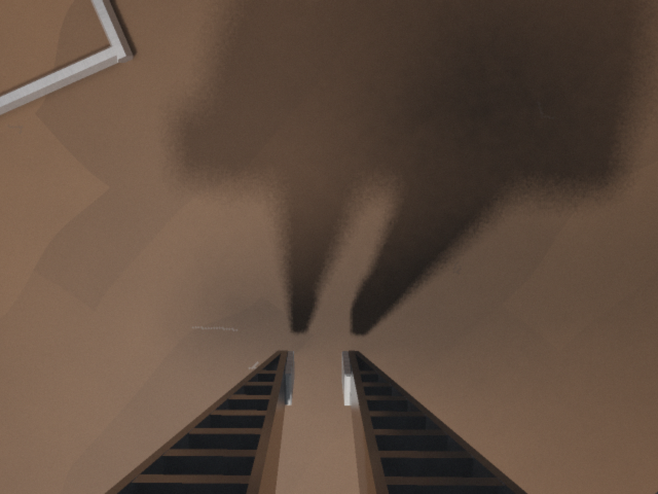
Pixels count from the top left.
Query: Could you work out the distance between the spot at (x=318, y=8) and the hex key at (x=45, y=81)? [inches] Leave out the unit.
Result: 3.4
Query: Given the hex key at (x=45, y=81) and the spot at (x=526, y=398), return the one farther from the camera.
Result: spot at (x=526, y=398)
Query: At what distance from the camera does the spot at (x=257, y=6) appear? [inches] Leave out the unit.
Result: 5.6
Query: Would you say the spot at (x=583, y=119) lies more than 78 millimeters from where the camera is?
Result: Yes.
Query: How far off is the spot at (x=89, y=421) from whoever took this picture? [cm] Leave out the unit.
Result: 16.6
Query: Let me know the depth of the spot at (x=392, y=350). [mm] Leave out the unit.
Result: 161
